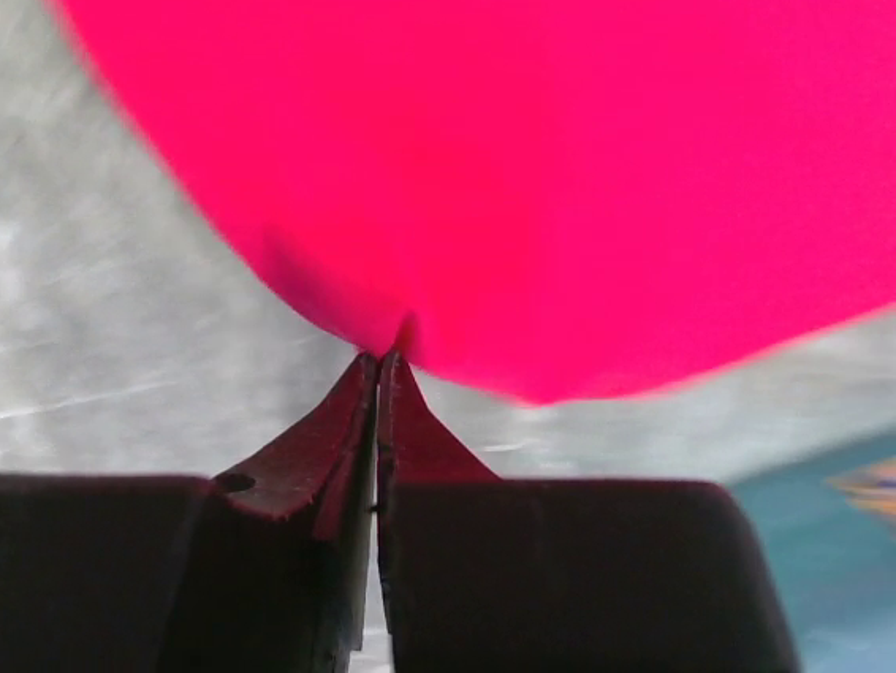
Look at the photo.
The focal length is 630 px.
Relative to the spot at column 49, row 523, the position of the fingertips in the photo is higher.
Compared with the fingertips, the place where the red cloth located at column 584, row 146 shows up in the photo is higher.
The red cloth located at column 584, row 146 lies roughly 9.0 cm from the fingertips.
